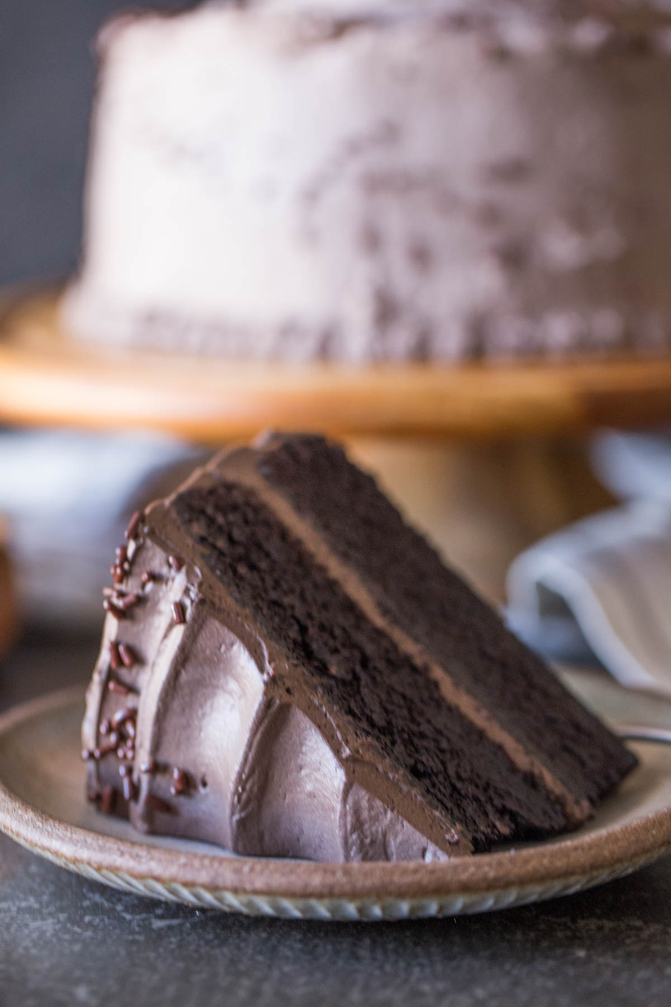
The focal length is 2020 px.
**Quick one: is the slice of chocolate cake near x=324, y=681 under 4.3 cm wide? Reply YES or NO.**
NO.

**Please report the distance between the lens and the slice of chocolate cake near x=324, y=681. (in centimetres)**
41 cm.

